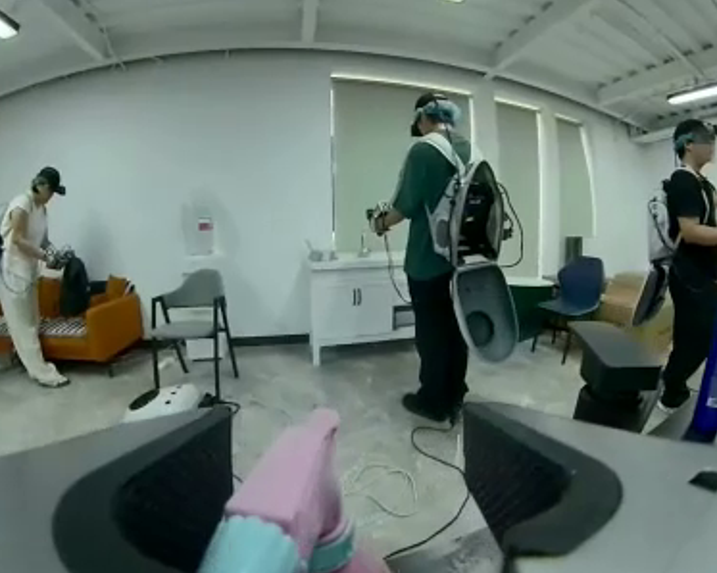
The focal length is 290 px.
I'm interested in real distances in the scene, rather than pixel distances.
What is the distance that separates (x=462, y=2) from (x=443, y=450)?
3.373 m

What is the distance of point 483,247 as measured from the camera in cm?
135.5

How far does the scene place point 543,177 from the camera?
10.725 ft

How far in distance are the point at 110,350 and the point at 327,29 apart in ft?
11.466

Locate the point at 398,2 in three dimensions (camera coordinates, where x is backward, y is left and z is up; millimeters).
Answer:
(-1839, -337, 2450)

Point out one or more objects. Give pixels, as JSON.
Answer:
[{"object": "bottle", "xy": [310, 562]}]

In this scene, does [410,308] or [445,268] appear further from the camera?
[410,308]

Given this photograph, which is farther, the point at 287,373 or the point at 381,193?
the point at 381,193

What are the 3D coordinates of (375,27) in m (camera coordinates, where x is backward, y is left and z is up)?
(-2.210, -0.155, 2.517)

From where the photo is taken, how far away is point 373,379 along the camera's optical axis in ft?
7.027

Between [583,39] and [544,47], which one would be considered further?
[544,47]

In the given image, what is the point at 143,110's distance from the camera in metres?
2.193

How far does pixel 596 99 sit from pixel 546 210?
190.0cm

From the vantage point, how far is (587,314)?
208.3 cm

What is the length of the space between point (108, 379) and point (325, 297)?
1.944 meters

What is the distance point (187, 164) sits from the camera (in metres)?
2.393

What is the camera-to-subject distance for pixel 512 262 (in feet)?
11.112

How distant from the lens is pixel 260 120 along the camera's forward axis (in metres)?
2.459
